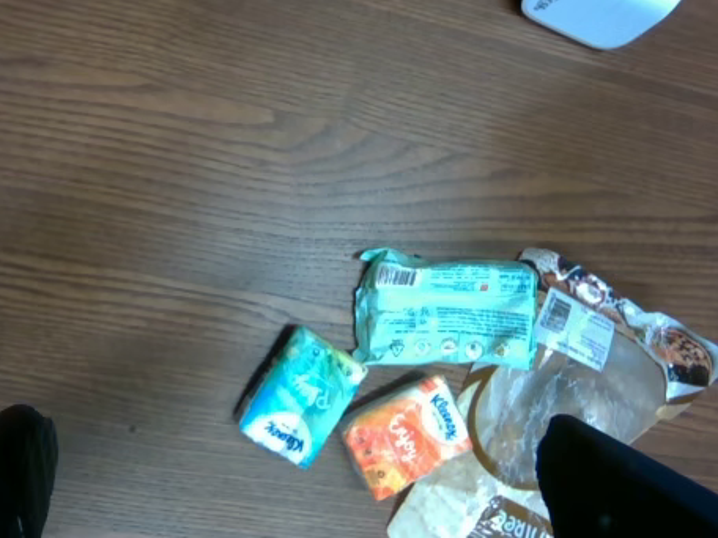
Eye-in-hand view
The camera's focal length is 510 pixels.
need to line the fingers up with the pale green wipes packet, which way, left or right? Answer: From what I can see, right.
How much approach distance remains between the fingertips and the pale green wipes packet? Answer: Looks like 21.1 centimeters.
